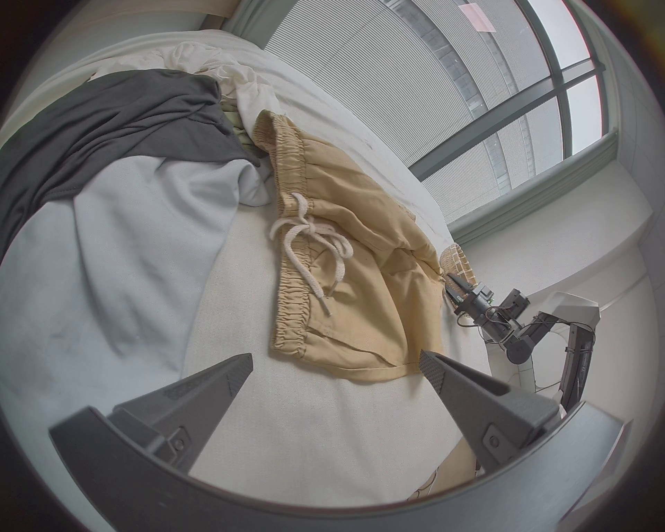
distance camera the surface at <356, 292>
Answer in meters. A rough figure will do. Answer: 0.21 m or so.
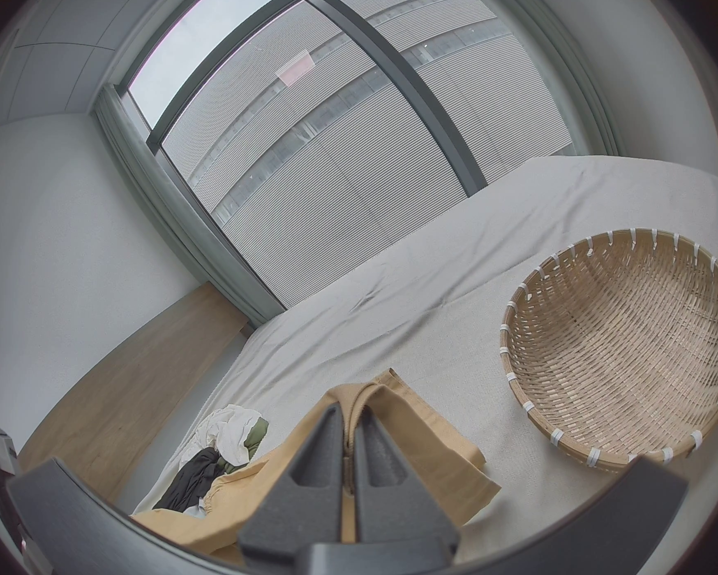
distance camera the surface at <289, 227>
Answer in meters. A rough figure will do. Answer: 1.22 m or so.
